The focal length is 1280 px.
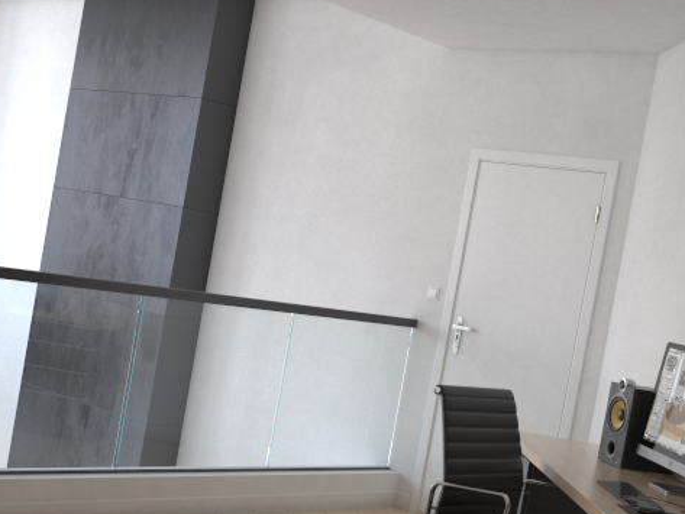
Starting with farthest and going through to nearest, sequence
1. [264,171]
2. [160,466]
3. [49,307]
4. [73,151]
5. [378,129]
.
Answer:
[73,151], [264,171], [378,129], [160,466], [49,307]

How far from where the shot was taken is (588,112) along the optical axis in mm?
6894

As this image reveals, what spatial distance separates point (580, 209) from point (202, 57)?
3.01m

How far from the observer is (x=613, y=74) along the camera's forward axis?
6819 mm

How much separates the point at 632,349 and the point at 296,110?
315cm

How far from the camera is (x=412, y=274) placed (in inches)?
299

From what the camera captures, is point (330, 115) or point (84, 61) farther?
point (84, 61)

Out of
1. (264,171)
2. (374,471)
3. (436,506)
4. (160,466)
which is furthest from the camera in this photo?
(264,171)

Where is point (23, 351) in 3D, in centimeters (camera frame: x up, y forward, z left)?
(-41, 561, 139)

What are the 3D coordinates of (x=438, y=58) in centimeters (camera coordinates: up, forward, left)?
(117, 764, -57)

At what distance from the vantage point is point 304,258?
26.9ft

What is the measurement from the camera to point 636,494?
4381 millimetres

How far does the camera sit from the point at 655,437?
4919mm

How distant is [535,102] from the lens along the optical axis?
7.14 metres

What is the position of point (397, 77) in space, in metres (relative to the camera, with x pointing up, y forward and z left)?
(1.09, 7.84, -0.34)

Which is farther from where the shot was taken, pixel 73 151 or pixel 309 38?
pixel 73 151

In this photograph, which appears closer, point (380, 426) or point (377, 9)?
point (377, 9)

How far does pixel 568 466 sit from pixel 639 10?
214 cm

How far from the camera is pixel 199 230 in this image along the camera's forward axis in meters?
8.68

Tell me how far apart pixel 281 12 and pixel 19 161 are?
3.03 meters

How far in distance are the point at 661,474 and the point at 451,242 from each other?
255cm

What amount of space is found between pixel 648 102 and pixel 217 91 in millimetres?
3144

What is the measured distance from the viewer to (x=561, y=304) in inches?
270
